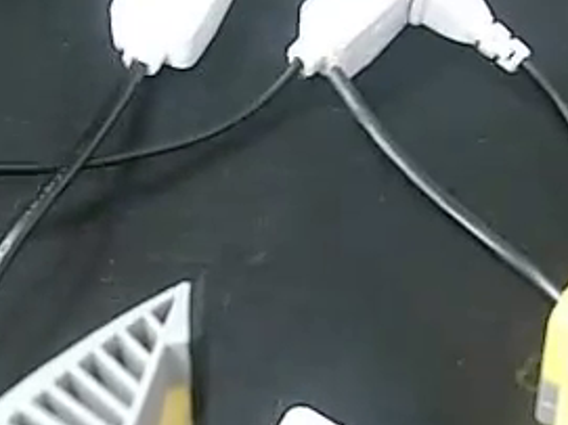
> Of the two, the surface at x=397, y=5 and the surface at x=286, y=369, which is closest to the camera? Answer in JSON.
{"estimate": "surface at x=286, y=369"}
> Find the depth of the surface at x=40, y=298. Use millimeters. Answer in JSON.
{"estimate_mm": 249}
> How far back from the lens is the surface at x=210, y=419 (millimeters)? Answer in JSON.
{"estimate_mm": 237}
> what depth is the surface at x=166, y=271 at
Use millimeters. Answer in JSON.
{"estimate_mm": 256}
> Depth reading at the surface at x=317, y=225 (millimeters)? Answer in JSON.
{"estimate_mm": 266}
